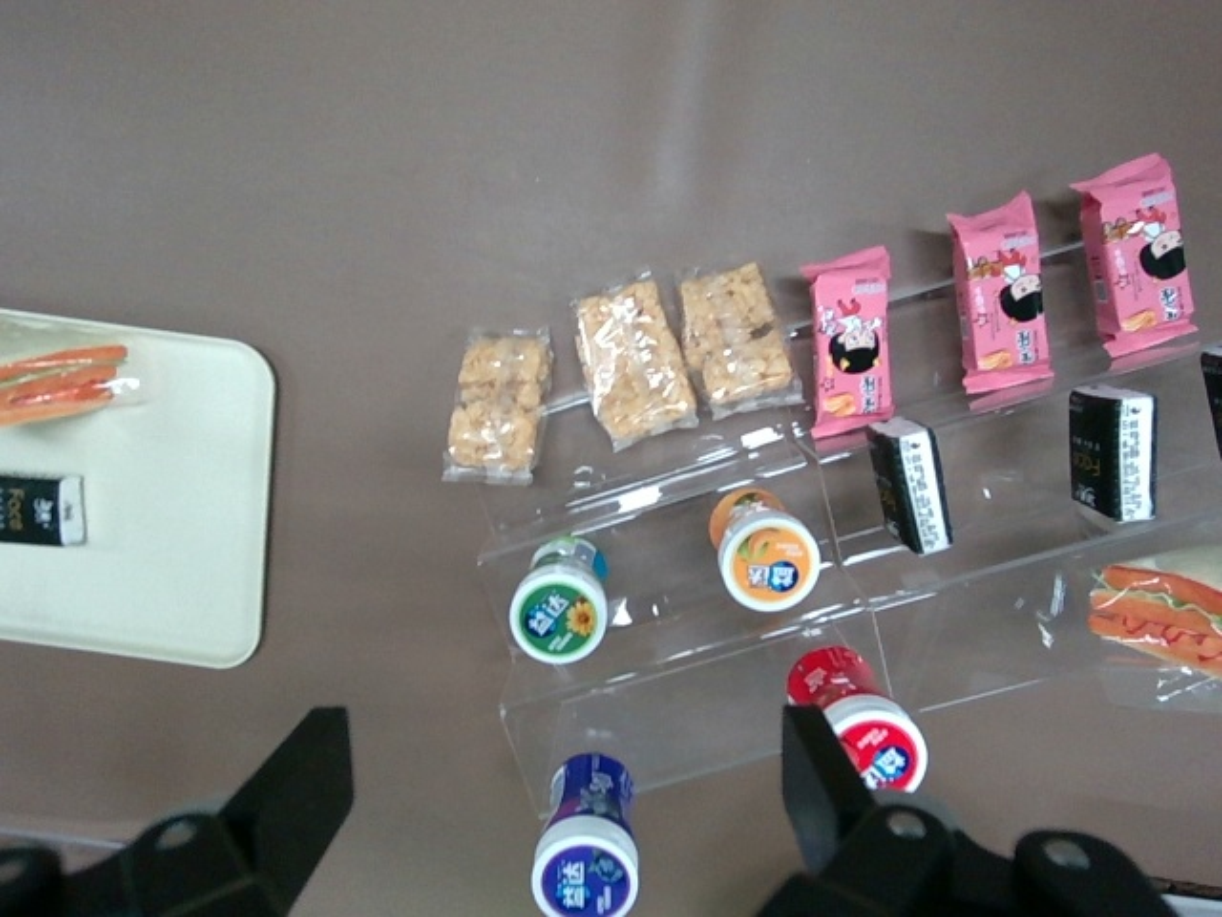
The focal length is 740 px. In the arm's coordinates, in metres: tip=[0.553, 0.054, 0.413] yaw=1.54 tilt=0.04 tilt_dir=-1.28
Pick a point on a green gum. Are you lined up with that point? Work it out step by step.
Green gum: at (558, 608)
Spot straight below the gripper: (631, 451)
Error right in the picture ≈ -0.038 m
Error up in the picture ≈ -0.066 m
Picture right, in the arm's axes = (cos(yaw), sin(yaw)) = (cos(1.54), sin(1.54)) = (0.031, 1.000)
Picture up, in the arm's axes = (-sin(yaw), cos(yaw)) = (-1.000, 0.031)
Move = error right × picture right + error up × picture up = -0.038 × (0.031, 1.000) + (-0.066) × (-1.000, 0.031) = (0.065, -0.040) m
Goal = tip + move = (0.553, 0.054) + (0.065, -0.040) = (0.618, 0.014) m
Length of the move = √(0.065² + (-0.040)²) = 0.076 m
Lined up (within 0.02 m)? 0.076 ≥ 0.02, so no
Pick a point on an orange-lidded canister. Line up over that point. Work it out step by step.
Orange-lidded canister: at (768, 551)
Spot straight below the gripper: (631, 451)
Error right in the picture ≈ 0.081 m
Error up in the picture ≈ -0.036 m
Picture right, in the arm's axes = (cos(yaw), sin(yaw)) = (cos(1.54), sin(1.54)) = (0.031, 1.000)
Picture up, in the arm's axes = (-sin(yaw), cos(yaw)) = (-1.000, 0.031)
Move = error right × picture right + error up × picture up = 0.081 × (0.031, 1.000) + (-0.036) × (-1.000, 0.031) = (0.039, 0.080) m
Goal = tip + move = (0.553, 0.054) + (0.039, 0.080) = (0.592, 0.134) m
Length of the move = √(0.039² + 0.080²) = 0.089 m
Lined up before the move (within 0.02 m)? 0.089 ≥ 0.02, so no
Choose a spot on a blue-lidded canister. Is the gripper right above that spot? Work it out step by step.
Blue-lidded canister: at (589, 851)
Spot straight below the gripper: (631, 451)
Error right in the picture ≈ -0.018 m
Error up in the picture ≈ -0.175 m
Picture right, in the arm's axes = (cos(yaw), sin(yaw)) = (cos(1.54), sin(1.54)) = (0.031, 1.000)
Picture up, in the arm's axes = (-sin(yaw), cos(yaw)) = (-1.000, 0.031)
Move = error right × picture right + error up × picture up = -0.018 × (0.031, 1.000) + (-0.175) × (-1.000, 0.031) = (0.174, -0.023) m
Goal = tip + move = (0.553, 0.054) + (0.174, -0.023) = (0.727, 0.031) m
Length of the move = √(0.174² + (-0.023)²) = 0.176 m
Lined up (within 0.02 m)? 0.176 ≥ 0.02, so no
